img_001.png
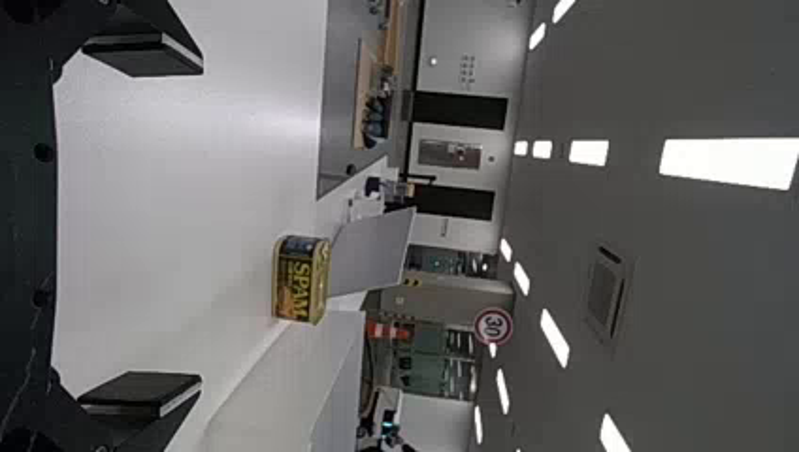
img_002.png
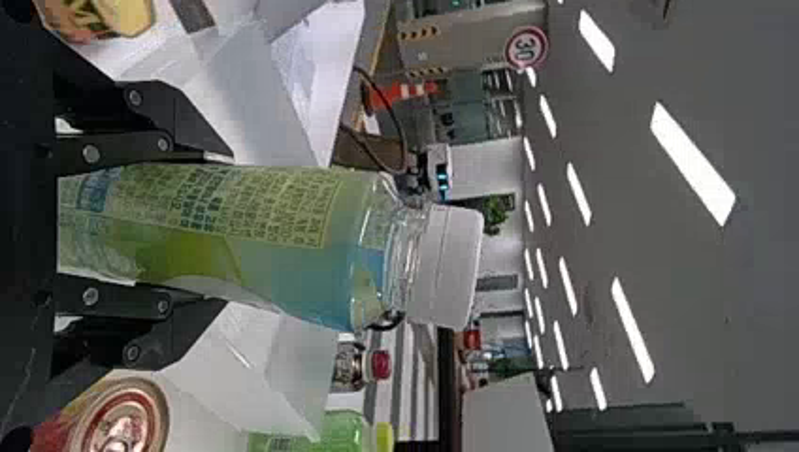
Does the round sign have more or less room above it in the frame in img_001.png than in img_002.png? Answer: more
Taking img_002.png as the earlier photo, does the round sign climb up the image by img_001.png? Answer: no
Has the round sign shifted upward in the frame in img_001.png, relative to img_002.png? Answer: no
